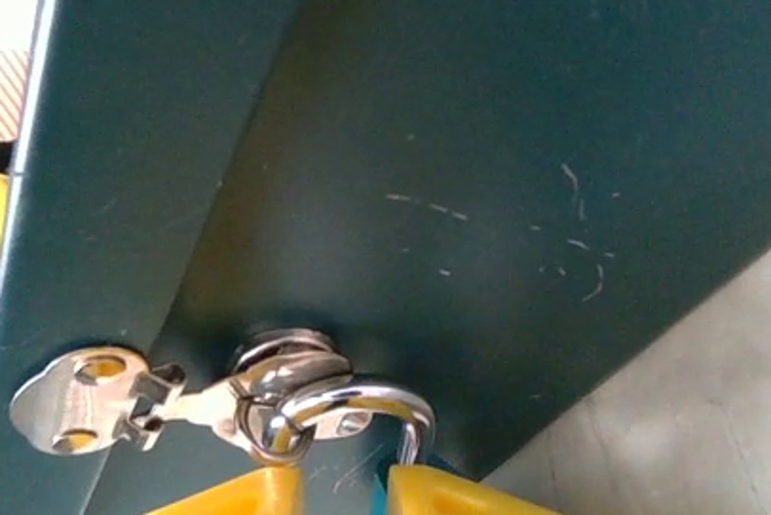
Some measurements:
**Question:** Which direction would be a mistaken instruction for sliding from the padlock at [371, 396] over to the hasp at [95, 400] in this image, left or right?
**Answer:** right

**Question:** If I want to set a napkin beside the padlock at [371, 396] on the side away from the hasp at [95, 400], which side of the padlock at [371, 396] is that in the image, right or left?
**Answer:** right

